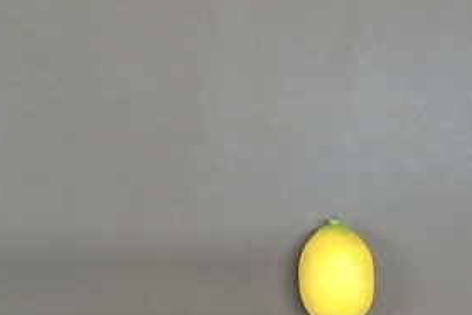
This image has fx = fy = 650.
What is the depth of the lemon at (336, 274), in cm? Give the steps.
Actual size ≈ 6.5 cm
Edges: (297, 274), (375, 274)
Apparent size = 375 - 297 = 78 px
Depth = focal length · actual size / apparent size = 650 · 6.5 / 78 = 54.2 cm
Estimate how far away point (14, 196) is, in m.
0.588
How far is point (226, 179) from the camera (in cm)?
58.9
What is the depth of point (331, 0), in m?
0.578
